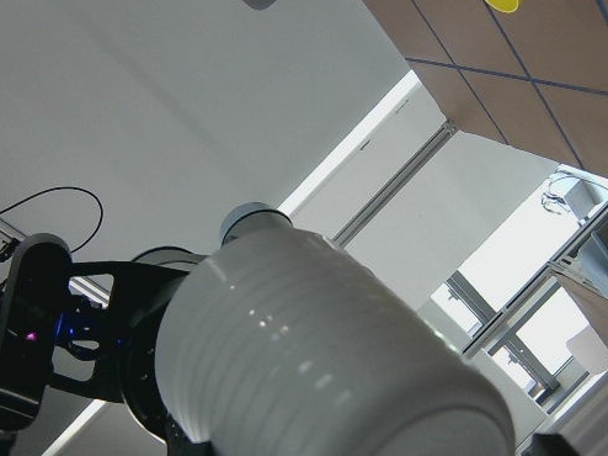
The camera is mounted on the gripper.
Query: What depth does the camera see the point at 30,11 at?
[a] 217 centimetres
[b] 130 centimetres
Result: a
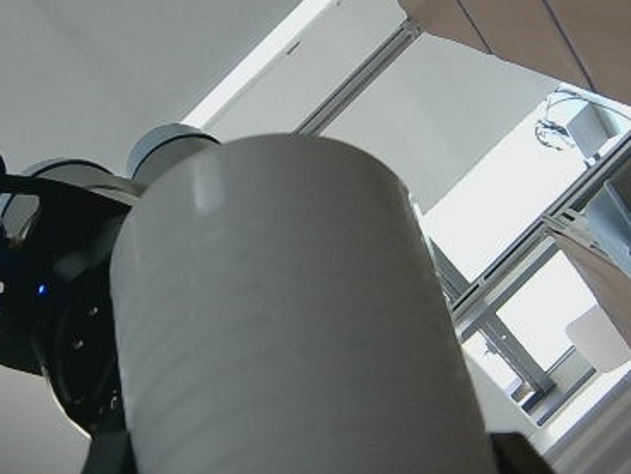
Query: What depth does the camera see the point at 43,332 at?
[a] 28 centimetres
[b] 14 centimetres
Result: a
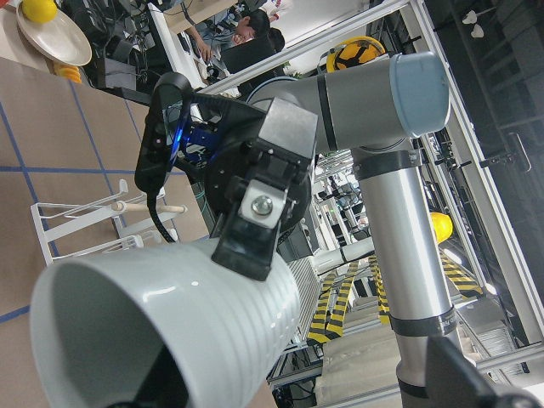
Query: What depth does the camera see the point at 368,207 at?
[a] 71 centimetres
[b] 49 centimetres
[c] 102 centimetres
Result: b
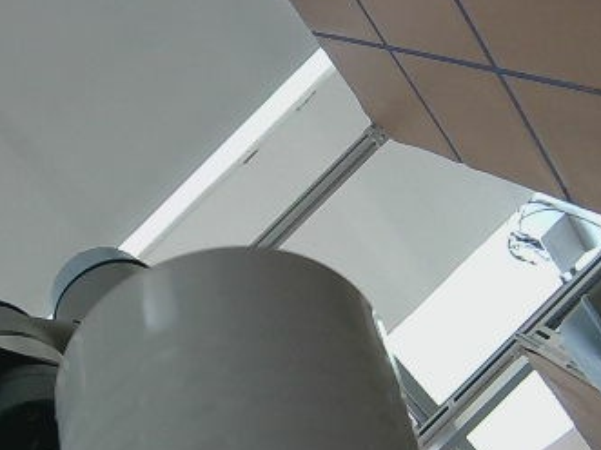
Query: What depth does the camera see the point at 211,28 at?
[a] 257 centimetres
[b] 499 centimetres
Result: a
